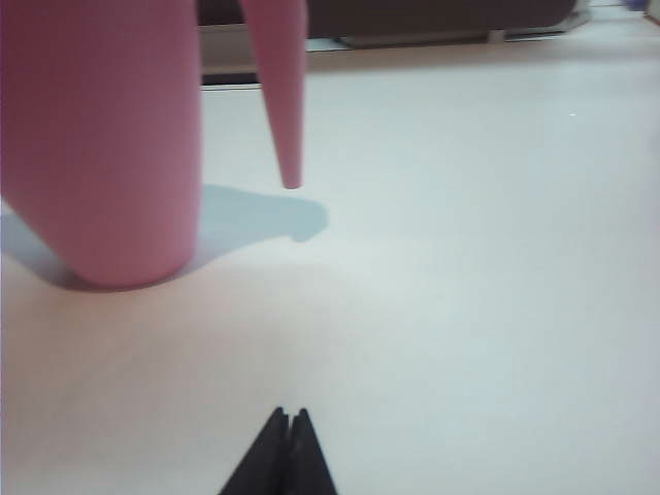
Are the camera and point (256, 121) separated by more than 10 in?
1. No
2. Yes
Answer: 2
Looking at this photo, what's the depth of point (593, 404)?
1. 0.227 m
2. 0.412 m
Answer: 1
